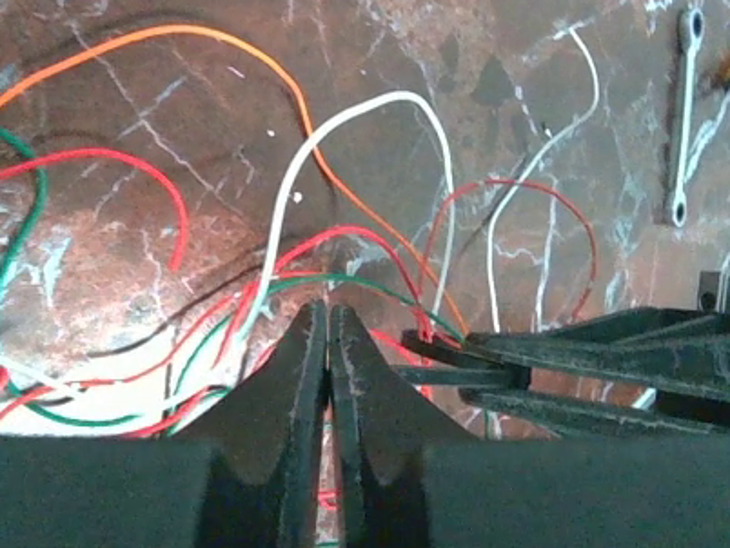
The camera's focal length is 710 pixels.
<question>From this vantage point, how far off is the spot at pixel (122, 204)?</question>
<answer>20 cm</answer>
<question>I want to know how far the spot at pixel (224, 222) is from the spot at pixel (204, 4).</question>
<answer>7 cm</answer>
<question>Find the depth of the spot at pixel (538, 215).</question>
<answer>35 cm</answer>
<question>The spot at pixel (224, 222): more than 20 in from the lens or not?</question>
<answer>No</answer>
